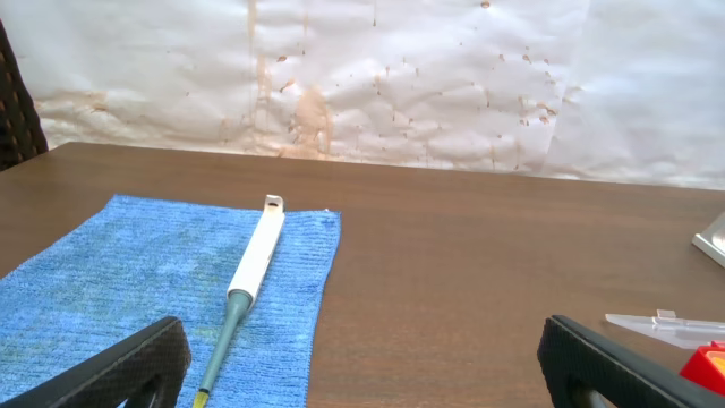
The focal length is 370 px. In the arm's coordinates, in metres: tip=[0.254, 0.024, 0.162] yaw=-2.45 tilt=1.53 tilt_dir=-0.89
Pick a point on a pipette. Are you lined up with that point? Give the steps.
Pipette: pixel (256, 260)
Going straight down, the gripper lands: below the picture
Error right in the picture: about -0.100 m
Error up in the picture: about 0.215 m
Picture right, in the arm's axes = (cos(yaw), sin(yaw)) = (cos(-2.45), sin(-2.45)) = (-0.770, -0.638)
Picture up, in the arm's axes = (-sin(yaw), cos(yaw)) = (0.638, -0.770)
Move = error right * picture right + error up * picture up = -0.100 * (-0.770, -0.638) + 0.215 * (0.638, -0.770) = (0.214, -0.102) m
Goal = tip + move = (0.254, 0.024) + (0.214, -0.102) = (0.468, -0.078) m
Length of the move = sqrt(0.214^2 + (-0.102)^2) = 0.237 m
Lined up (within 0.02 m)? 0.237 >= 0.02, so no
